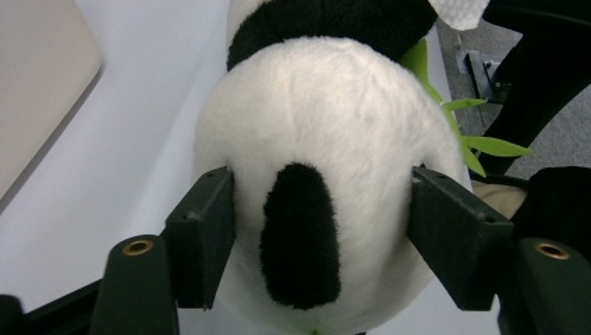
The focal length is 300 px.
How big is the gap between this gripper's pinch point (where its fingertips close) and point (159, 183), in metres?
0.156

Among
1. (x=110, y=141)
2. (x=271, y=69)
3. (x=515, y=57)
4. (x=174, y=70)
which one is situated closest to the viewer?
(x=271, y=69)

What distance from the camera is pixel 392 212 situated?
8.5 cm

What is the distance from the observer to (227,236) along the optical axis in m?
0.086

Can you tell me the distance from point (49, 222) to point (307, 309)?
8.13 inches

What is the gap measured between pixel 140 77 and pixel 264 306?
260 mm

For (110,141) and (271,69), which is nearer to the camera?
(271,69)

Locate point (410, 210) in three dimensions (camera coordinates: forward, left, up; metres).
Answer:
(0.089, -0.034, -0.012)

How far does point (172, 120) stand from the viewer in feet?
0.834

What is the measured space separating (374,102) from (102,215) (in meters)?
0.207

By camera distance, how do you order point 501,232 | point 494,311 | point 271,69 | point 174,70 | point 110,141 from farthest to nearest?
point 174,70, point 110,141, point 494,311, point 271,69, point 501,232

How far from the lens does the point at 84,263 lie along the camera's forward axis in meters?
0.191

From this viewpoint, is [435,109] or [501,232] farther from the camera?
[435,109]

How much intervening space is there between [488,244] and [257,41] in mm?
99

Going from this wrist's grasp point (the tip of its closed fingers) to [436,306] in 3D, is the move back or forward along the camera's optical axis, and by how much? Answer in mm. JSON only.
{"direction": "forward", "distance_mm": 73}

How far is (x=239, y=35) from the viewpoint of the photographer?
0.379 feet

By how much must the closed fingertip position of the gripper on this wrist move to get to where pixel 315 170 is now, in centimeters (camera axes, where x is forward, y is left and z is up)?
(-3.6, 0.4, 0.7)

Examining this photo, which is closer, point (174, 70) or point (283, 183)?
point (283, 183)

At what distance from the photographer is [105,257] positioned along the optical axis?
19.3cm

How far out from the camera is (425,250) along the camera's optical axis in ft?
0.270

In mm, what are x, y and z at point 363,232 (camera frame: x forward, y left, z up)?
(81, -18, -17)

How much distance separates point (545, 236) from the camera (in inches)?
11.30

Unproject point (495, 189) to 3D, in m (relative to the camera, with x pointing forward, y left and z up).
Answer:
(0.368, -0.244, -0.026)

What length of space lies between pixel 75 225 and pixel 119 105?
0.357ft

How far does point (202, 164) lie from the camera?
3.97 inches

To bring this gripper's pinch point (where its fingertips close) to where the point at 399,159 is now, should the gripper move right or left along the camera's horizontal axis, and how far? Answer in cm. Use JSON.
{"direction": "right", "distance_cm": 1.9}
